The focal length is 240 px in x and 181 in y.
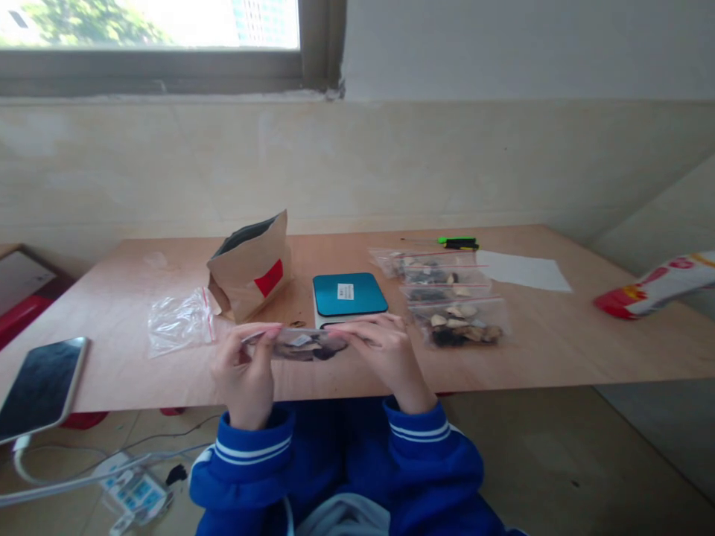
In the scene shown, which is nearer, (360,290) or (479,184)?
(360,290)

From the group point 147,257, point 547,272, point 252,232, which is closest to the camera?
point 252,232

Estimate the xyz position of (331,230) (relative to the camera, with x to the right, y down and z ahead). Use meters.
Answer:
(-0.074, -0.138, 0.653)

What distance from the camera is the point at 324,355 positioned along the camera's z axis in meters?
0.302

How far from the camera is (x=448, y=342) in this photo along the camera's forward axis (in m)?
0.415

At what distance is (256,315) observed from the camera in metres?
0.423

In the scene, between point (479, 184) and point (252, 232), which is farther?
point (479, 184)

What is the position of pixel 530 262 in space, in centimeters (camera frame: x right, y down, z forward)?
(39.4, -1.8, 63.0)

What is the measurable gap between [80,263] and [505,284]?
1.079 meters

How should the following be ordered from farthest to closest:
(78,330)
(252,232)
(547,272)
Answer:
(547,272) > (78,330) > (252,232)

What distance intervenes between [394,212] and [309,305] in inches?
15.76

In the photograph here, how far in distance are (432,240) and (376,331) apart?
500mm

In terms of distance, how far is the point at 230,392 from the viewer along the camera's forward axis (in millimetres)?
202

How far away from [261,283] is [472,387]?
0.359m

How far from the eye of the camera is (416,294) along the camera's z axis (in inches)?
18.57

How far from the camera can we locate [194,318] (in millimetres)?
388

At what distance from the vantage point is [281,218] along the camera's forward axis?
0.342 m

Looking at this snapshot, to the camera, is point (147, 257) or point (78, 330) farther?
point (147, 257)

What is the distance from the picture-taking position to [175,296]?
423 mm

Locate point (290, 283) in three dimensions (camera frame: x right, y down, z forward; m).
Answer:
(-0.148, 0.046, 0.501)

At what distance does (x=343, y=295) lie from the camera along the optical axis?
1.475 feet

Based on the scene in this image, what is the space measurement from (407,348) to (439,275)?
28.3 cm

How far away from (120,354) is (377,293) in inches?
17.80
